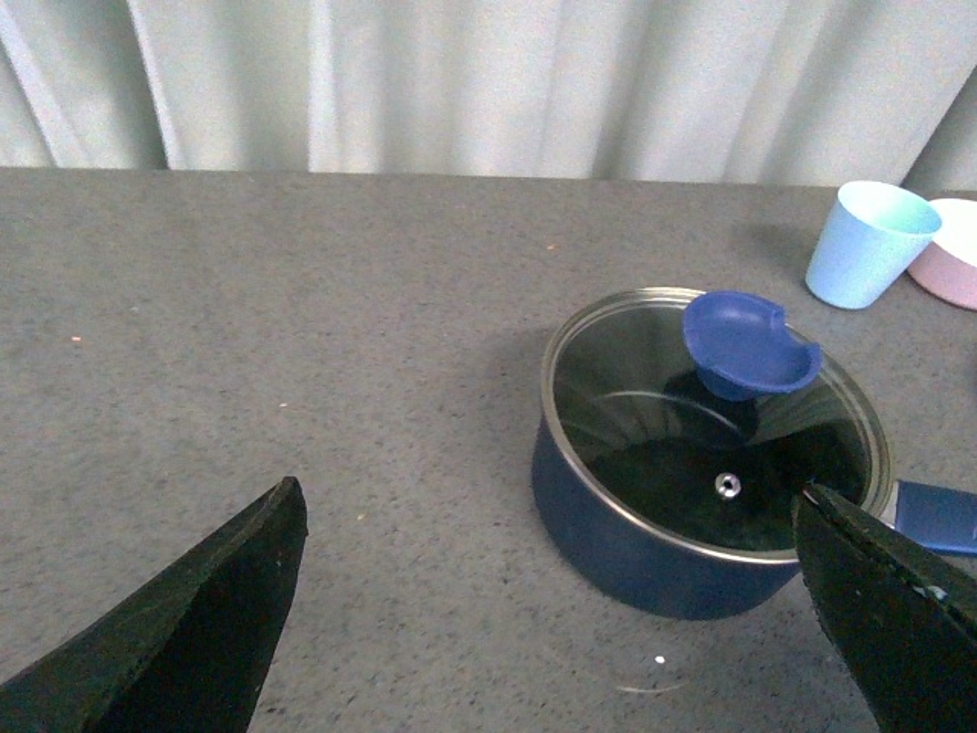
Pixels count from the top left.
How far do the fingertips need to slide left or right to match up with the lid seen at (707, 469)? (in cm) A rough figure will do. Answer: right by 13 cm
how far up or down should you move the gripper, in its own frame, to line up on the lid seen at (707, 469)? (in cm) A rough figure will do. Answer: down by 17 cm
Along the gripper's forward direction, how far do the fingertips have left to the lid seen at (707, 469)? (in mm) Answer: 217 mm
